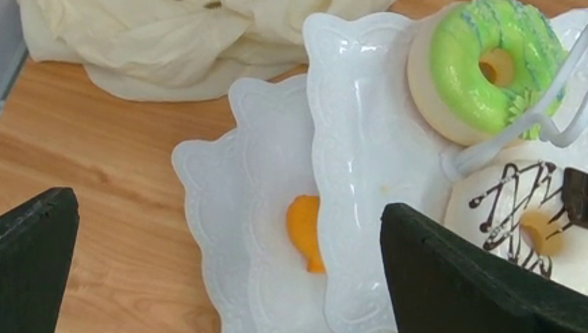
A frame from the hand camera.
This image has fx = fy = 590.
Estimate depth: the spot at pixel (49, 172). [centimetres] 49.7 cm.
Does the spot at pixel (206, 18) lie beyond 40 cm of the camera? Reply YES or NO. YES.
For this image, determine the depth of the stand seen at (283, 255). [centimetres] 36.9 cm.
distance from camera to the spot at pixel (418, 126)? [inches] 10.8 in.
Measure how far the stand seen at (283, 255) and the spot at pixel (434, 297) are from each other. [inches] 10.2 in.
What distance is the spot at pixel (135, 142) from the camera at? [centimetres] 51.7 cm.
